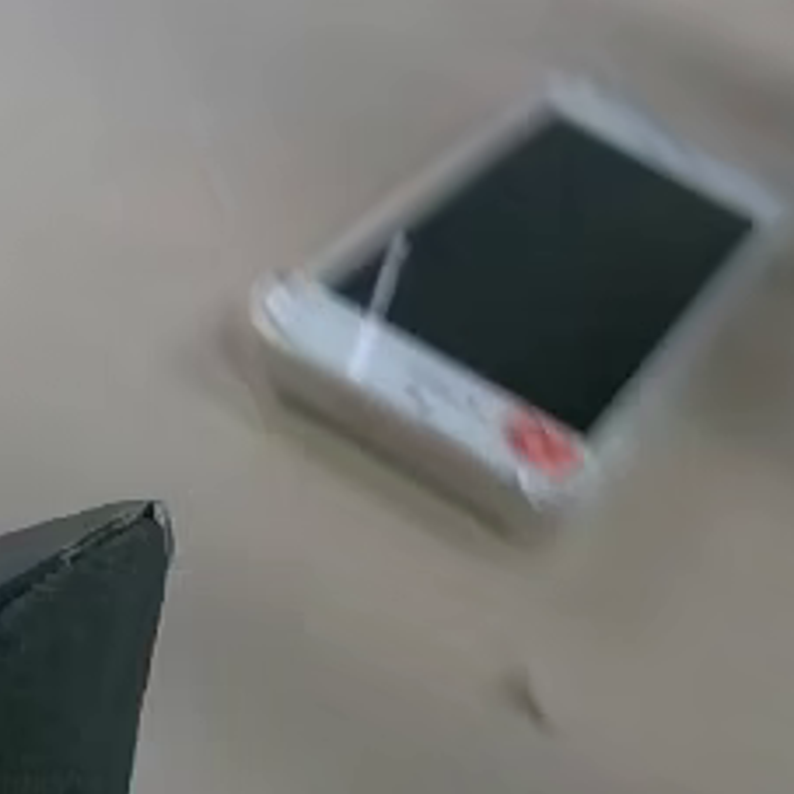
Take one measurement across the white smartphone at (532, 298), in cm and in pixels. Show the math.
True span: about 5.7 cm
Edges: (392, 196), (660, 392)
Apparent span = sqrt((660 - 392)^2 + (392 - 196)^2) = 332 px
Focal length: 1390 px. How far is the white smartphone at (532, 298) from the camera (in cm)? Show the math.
Depth = focal length * true span / apparent span = 1390 * 5.7 / 332 = 23.9 cm
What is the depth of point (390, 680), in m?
0.17
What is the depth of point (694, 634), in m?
0.20
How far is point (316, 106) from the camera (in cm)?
25.7
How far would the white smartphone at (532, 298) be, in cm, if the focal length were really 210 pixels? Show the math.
Depth = focal length * true span / apparent span = 210 * 5.7 / 332 = 3.6 cm
